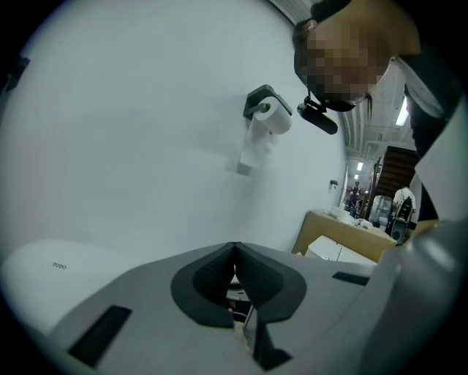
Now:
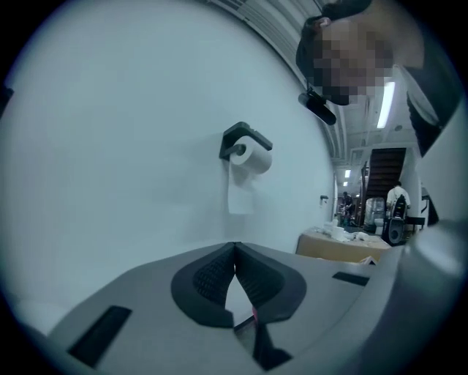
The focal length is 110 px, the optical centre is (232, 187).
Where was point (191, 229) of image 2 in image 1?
[213, 178]
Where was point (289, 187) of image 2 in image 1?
[303, 160]
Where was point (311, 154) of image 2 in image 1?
[327, 136]
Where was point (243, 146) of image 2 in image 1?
[268, 105]
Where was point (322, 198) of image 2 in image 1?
[331, 183]
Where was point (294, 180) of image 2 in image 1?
[308, 155]
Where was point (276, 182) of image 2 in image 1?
[291, 151]
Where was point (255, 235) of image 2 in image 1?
[268, 198]
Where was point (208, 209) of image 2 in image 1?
[230, 161]
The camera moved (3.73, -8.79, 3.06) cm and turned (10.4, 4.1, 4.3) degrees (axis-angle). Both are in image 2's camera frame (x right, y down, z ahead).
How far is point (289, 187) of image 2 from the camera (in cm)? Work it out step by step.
Same point in image 1: (303, 160)
Lens distortion: too large to triangulate
Depth ≈ 68.3 cm
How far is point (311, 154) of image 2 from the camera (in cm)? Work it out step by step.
Same point in image 1: (327, 136)
Lens distortion: too large to triangulate
Depth ≈ 107.2 cm
